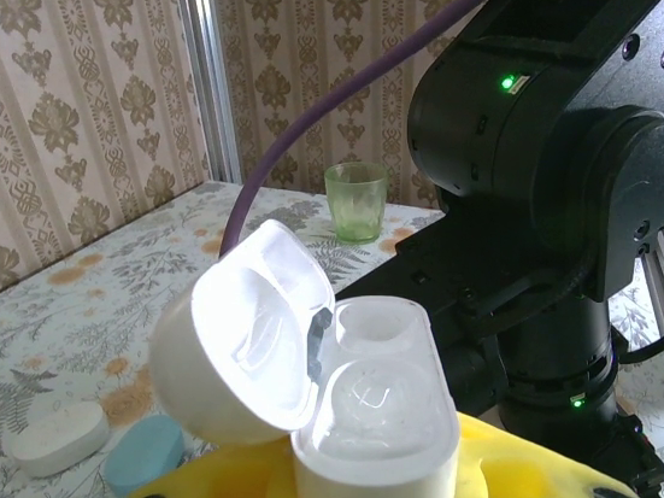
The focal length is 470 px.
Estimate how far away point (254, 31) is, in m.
0.755
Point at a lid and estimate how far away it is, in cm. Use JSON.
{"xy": [239, 339], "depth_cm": 6.1}
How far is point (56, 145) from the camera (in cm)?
59.5
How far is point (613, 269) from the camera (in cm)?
14.4
